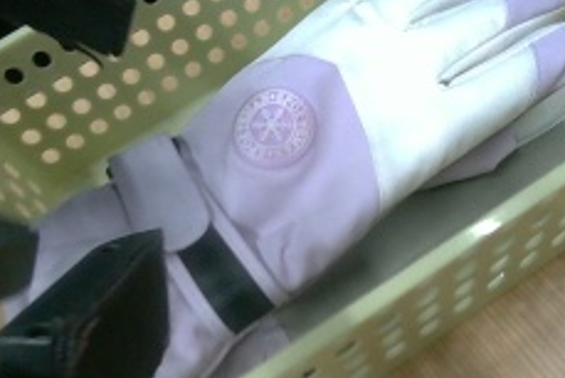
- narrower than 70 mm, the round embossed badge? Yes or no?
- yes
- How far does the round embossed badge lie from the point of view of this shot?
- about 189 mm
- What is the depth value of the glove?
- about 187 mm
